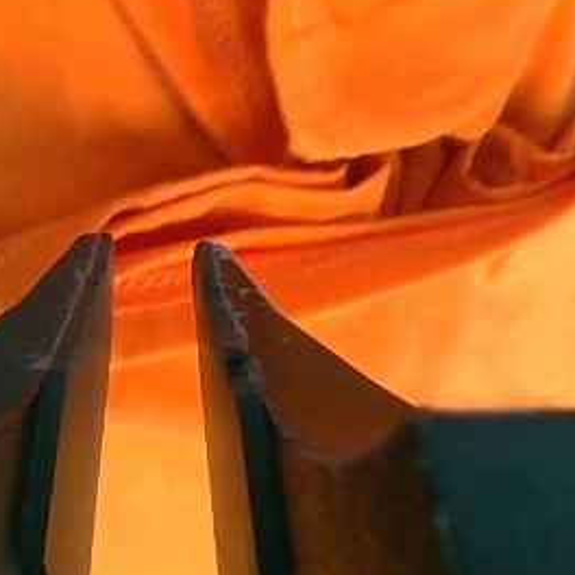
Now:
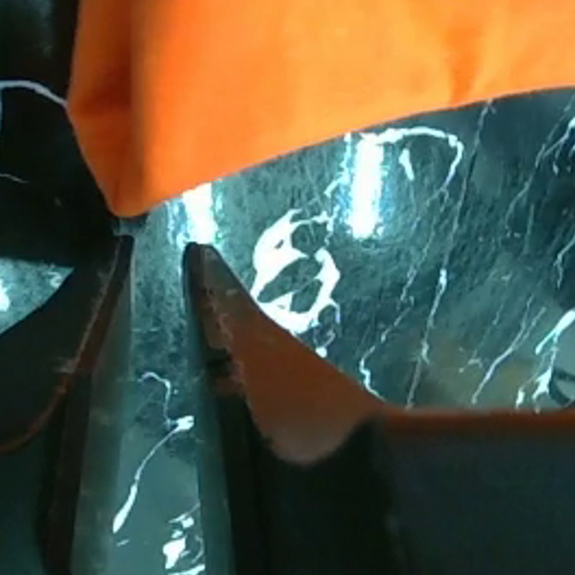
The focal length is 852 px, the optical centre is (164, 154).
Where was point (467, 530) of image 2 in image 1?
on the gripper
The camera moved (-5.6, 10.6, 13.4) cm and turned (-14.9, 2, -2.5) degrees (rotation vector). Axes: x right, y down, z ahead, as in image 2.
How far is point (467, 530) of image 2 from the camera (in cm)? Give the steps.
Match in image 1: it moves with the camera, so can't triangulate
Depth ≈ 3.1 cm
